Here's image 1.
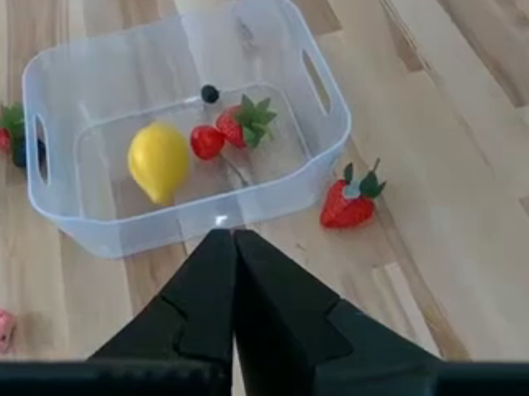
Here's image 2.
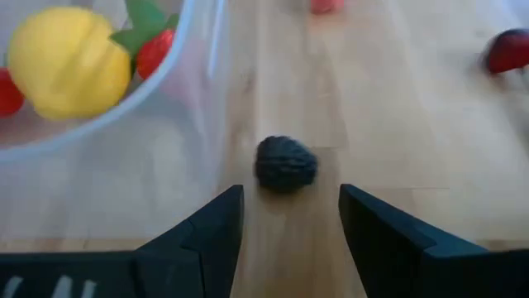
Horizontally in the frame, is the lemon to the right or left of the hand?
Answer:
left
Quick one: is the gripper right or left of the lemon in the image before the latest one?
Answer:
right
